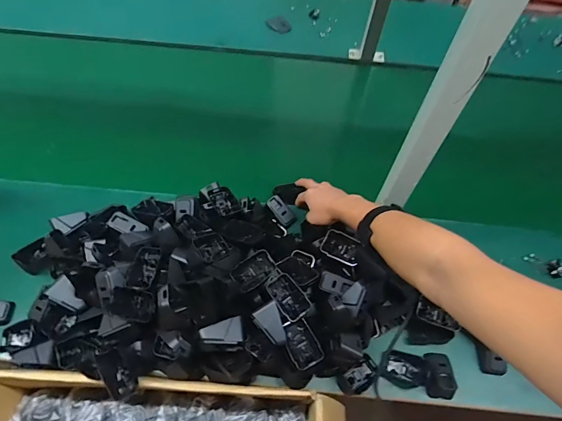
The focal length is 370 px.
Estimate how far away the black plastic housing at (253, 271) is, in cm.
62.5
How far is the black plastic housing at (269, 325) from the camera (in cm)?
57.1
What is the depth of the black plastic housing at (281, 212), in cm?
78.3
